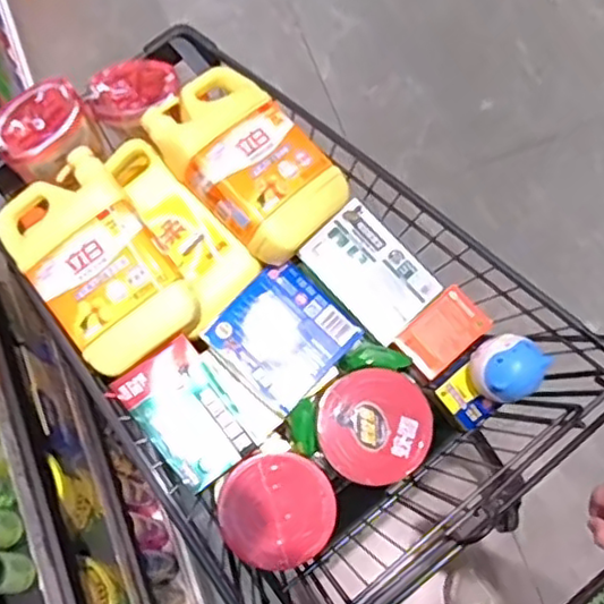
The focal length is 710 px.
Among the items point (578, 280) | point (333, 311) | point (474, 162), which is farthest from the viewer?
point (474, 162)

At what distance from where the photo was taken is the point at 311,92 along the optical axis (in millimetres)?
1888

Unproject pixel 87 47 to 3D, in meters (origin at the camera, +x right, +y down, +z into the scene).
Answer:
(-0.518, -0.603, 1.858)

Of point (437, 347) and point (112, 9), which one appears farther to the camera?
point (112, 9)

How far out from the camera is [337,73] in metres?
1.90

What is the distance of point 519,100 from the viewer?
5.878 feet

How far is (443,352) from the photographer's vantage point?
83.4cm

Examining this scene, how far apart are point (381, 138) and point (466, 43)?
1.132ft

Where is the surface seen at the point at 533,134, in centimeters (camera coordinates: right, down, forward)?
(56.5, -39.7, 179.8)

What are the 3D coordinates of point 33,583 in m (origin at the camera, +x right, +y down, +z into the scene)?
(-0.279, 0.291, 0.702)

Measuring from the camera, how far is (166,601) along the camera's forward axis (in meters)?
1.24

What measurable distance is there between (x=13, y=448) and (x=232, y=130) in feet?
1.41

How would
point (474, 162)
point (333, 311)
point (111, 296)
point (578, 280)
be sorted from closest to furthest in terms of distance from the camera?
point (111, 296) → point (333, 311) → point (578, 280) → point (474, 162)

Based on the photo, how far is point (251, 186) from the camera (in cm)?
83.1

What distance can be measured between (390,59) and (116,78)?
3.707 ft

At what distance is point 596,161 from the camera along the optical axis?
165.9cm

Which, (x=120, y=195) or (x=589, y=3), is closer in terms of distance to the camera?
(x=120, y=195)

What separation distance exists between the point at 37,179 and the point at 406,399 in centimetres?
48.9

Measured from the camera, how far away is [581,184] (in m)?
1.69

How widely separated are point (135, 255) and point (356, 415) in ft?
1.05

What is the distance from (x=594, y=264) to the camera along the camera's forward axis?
169.2 cm

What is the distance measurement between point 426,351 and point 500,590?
0.79 m
